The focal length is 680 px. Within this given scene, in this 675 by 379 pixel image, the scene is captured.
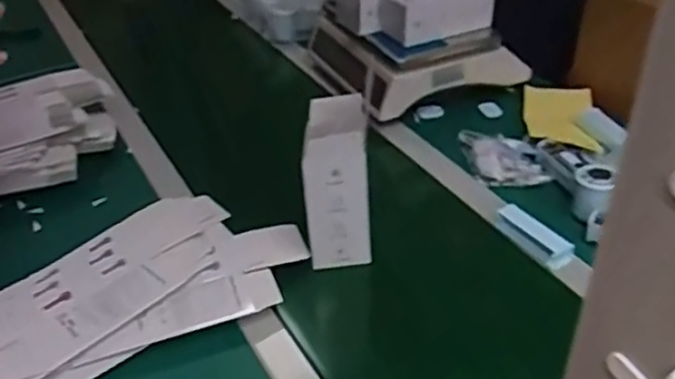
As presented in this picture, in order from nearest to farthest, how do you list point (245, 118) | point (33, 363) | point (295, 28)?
point (33, 363) < point (295, 28) < point (245, 118)

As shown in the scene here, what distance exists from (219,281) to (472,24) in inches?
23.00

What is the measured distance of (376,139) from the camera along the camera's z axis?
1.088m

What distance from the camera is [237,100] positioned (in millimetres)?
1530

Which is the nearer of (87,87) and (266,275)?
(266,275)

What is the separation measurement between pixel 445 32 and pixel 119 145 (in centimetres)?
51.9

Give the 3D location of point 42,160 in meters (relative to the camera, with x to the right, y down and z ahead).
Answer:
(-0.405, -0.040, 0.935)

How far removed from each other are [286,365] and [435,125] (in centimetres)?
49.8

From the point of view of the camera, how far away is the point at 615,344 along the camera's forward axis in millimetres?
226

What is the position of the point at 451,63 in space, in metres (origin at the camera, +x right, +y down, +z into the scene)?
(0.172, -0.192, 1.030)

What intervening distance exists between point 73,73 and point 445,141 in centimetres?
59.3

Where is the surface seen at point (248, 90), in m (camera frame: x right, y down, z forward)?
(-0.199, -0.222, 1.519)

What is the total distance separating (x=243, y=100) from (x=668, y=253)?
1.386 metres

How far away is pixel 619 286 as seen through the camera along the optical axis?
0.218m

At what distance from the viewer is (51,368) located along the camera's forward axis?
26.80 inches

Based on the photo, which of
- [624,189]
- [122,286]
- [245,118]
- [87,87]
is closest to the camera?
[624,189]

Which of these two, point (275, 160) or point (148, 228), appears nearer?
point (148, 228)

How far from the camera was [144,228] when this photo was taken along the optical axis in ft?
2.824

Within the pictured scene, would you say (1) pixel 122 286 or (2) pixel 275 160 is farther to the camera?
(2) pixel 275 160

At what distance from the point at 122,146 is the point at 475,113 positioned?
1.819 feet

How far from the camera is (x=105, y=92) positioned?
1.026 m

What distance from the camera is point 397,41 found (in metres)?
1.078

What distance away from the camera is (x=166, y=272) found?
0.788 meters
